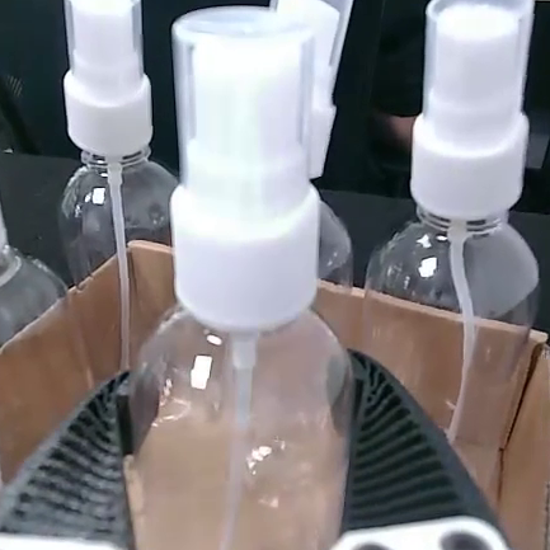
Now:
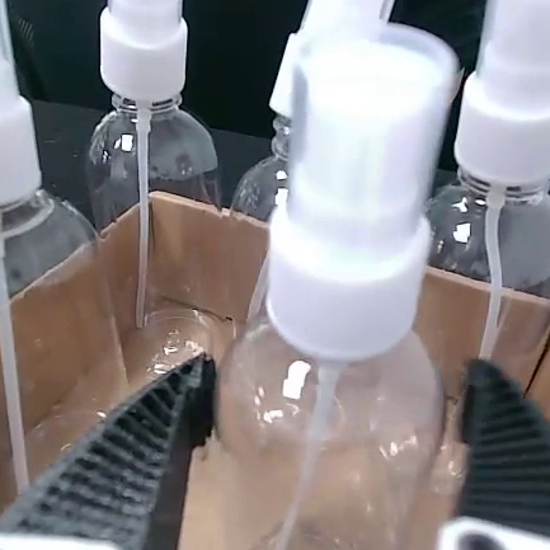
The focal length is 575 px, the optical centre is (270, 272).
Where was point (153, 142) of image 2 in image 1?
[125, 194]
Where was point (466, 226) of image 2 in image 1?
[432, 260]
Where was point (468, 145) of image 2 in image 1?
[422, 183]
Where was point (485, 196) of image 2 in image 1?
[447, 231]
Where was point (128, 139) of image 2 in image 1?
[100, 192]
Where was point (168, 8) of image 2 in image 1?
[128, 65]
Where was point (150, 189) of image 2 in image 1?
[128, 239]
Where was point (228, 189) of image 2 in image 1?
hidden
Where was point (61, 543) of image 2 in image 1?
on the gripper
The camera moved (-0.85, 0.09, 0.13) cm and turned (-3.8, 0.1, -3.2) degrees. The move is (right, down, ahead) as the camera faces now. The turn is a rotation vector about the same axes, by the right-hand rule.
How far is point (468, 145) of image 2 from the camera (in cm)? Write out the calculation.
Same point in image 1: (422, 183)
Lens distortion: small
Without the rotation = (422, 183) rotated by (3.8, -0.1, 3.2) degrees = (429, 152)
Disparity in x = 429 - 468 = -39 px
Pixels from centre = 429 - 270 = 159 px
Depth = (focal length * move right - pixels from centre * move ahead) / disparity = (575 * (-0.85) - 159 * 0.13) / (-39) = (-488.75 - 20.67) / (-39) = -509.42 / (-39) = 13.1 cm
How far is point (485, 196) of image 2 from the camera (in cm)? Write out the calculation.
Same point in image 1: (447, 231)
Lens distortion: small
Without the rotation = (447, 231) rotated by (3.8, -0.1, 3.2) degrees = (450, 202)
Disparity in x = 450 - 485 = -35 px
Pixels from centre = 450 - 270 = 180 px
Depth = (focal length * move right - pixels from centre * move ahead) / disparity = (575 * (-0.85) - 180 * 0.13) / (-35) = (-488.75 - 23.4) / (-35) = -512.15 / (-35) = 14.6 cm
